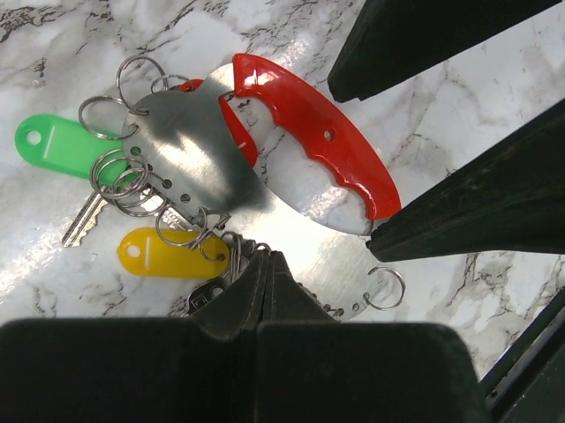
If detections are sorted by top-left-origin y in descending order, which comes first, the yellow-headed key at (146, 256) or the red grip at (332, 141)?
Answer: The yellow-headed key.
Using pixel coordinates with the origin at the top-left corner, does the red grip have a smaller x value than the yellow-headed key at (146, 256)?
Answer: No.
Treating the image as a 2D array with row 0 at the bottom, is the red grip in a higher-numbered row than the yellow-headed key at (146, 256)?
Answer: Yes.
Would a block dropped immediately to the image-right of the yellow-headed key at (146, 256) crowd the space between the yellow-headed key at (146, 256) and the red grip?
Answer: Yes.
